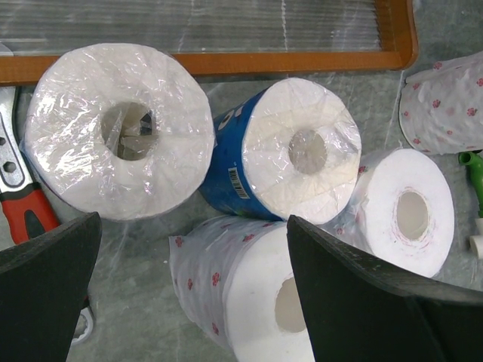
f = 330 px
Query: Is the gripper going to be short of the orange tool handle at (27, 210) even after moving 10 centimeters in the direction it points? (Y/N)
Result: N
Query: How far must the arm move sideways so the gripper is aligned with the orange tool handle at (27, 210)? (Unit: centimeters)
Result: Left by 13.1 centimeters
